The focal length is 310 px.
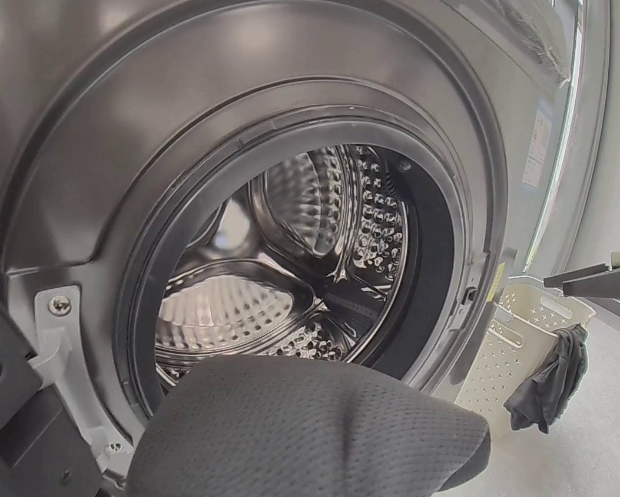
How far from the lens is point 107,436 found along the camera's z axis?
14.9cm

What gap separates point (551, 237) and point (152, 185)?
2.237 m

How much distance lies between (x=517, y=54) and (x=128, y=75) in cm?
30.3

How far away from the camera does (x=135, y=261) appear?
0.137 m

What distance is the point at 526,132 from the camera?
28.0cm

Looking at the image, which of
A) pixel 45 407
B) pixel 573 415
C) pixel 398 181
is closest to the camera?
pixel 45 407

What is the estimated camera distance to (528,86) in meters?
0.256

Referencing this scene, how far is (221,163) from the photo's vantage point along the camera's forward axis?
14.7cm

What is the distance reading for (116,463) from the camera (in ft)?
0.520

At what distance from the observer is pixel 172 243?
145mm

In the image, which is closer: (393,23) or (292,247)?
(393,23)

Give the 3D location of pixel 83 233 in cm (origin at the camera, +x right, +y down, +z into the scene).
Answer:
(-10.4, -1.0, 12.3)

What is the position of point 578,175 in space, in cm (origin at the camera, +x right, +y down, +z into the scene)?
(159.7, -49.7, 149.3)

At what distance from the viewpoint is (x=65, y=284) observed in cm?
12.3

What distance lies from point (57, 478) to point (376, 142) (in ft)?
0.798

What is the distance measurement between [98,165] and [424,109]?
202 millimetres

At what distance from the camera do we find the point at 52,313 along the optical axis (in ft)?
0.394

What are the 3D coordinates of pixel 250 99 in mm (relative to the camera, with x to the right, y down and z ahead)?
(-29, -74, 147)

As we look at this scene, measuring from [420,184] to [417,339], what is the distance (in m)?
0.180

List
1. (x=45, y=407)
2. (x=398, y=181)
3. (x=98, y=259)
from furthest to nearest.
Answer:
(x=398, y=181) → (x=98, y=259) → (x=45, y=407)

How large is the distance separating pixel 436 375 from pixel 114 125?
16.37 inches

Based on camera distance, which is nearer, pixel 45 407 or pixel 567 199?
pixel 45 407

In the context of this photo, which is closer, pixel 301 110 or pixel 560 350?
pixel 301 110
